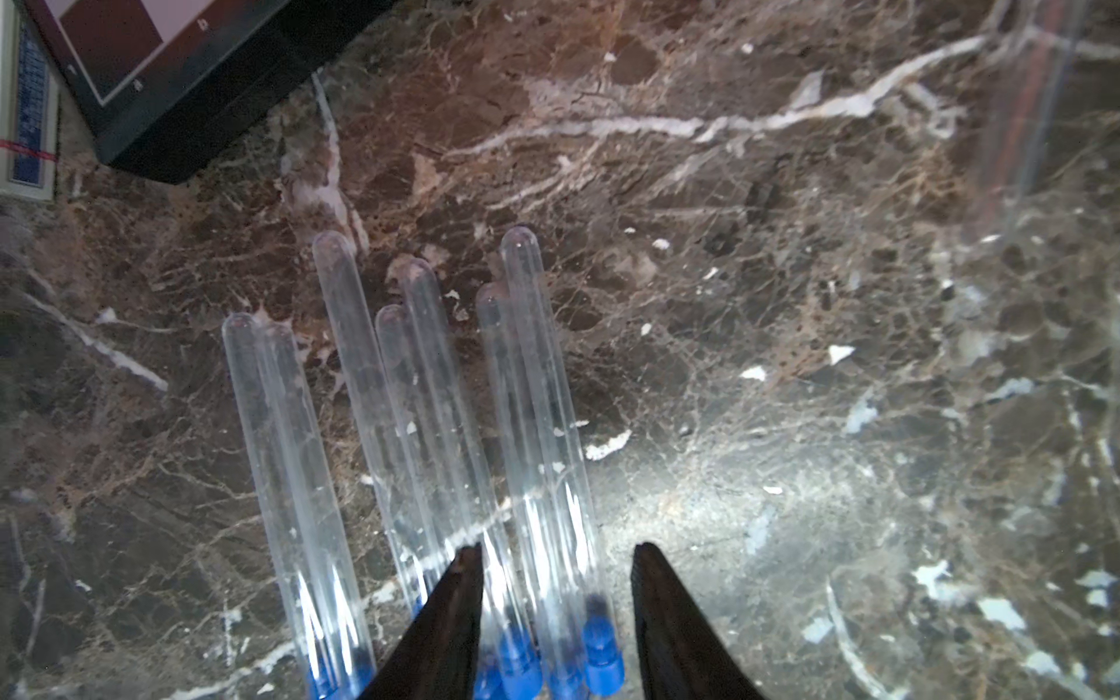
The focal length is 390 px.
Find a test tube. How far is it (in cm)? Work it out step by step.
Location: (305, 533)
Edge pixels: (262, 514), (335, 496)
Span in the image = √((335 - 262)² + (514 - 496)²) = 75 px
Real span ≈ 3.1 cm
Distance = focal length × real span / span in the image = 390 × 3.1 / 75 = 16.1 cm
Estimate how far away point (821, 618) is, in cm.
14.3
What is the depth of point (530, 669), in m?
0.150
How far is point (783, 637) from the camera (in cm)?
14.5
